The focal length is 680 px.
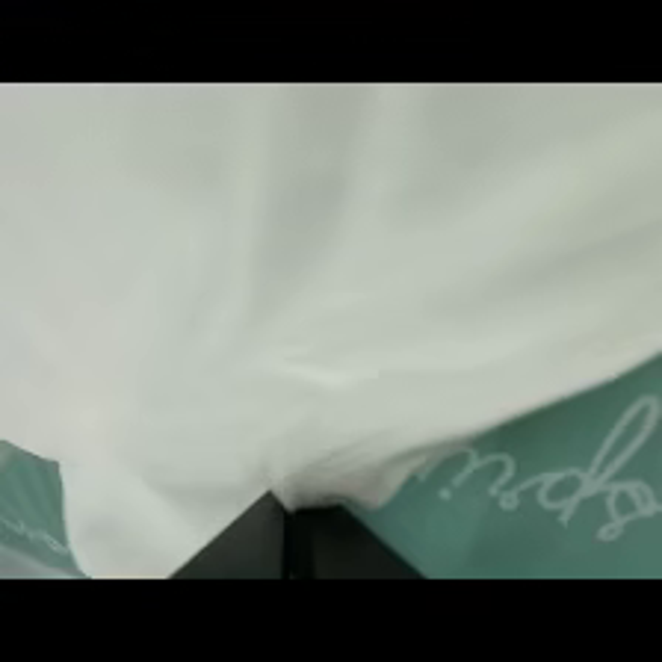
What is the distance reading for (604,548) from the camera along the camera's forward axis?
19.5 centimetres

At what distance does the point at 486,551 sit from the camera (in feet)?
0.70

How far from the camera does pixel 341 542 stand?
14.8cm

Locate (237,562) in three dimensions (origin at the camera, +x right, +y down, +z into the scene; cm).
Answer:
(-1.0, 3.9, 13.6)

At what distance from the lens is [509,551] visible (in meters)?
0.21

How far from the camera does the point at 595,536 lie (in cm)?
19.5

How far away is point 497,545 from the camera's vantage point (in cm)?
21.1

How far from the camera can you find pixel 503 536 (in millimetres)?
209

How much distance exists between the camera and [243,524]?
0.518 ft

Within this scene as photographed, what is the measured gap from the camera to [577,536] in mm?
198
